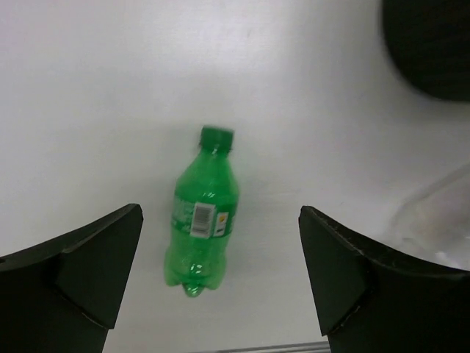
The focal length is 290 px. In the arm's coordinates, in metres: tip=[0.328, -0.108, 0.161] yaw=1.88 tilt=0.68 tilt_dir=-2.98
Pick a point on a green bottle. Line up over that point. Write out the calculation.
Green bottle: pixel (206, 191)
Where the gripper would land: (210, 174)
Error right in the picture ~ -0.004 m
Error up in the picture ~ -0.012 m
Picture right, in the arm's axes = (cos(yaw), sin(yaw)) = (cos(1.88), sin(1.88)) = (-0.304, 0.953)
Picture up, in the arm's axes = (-sin(yaw), cos(yaw)) = (-0.953, -0.304)
Move = error right * picture right + error up * picture up = -0.004 * (-0.304, 0.953) + (-0.012) * (-0.953, -0.304) = (0.013, 0.000) m
Target = tip + move = (0.328, -0.108) + (0.013, 0.000) = (0.341, -0.108) m
Length of the move = sqrt(0.013**2 + 0.000**2) = 0.013 m
Lined up before the move (within 0.02 m)? 0.013 < 0.02, so yes
